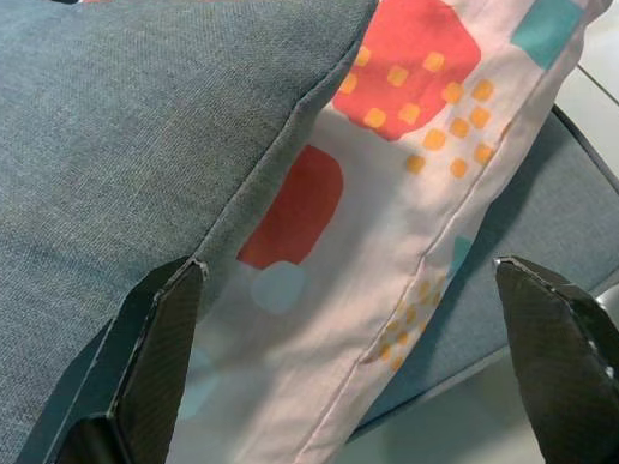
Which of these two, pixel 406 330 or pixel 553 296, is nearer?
pixel 553 296

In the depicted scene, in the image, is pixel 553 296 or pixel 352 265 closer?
pixel 553 296

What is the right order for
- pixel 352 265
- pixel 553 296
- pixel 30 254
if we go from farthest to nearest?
1. pixel 352 265
2. pixel 30 254
3. pixel 553 296

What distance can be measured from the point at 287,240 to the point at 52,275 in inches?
4.33

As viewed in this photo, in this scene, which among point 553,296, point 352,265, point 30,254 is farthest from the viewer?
point 352,265

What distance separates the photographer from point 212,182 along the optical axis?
0.466 feet

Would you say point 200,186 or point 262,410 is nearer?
point 200,186

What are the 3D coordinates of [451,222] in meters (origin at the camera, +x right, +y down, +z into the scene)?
(0.065, -0.004, 0.226)

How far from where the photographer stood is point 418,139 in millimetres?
222

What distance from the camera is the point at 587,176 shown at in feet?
1.002

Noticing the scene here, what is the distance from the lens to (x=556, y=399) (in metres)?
0.086

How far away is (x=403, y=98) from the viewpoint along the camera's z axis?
221mm

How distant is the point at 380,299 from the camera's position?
0.738 feet

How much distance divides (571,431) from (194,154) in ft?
0.359

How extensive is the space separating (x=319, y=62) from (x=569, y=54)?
151 mm

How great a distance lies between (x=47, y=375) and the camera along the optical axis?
0.123 meters

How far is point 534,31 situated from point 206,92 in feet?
0.532

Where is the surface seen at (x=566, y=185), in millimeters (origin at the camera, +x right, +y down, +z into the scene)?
(159, -29, 304)

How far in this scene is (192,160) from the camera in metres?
0.139

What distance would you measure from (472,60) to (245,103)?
12.6 cm

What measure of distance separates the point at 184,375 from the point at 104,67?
98mm

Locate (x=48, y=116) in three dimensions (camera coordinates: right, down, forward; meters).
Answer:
(-0.076, -0.033, 0.144)

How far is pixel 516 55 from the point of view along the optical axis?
222 millimetres
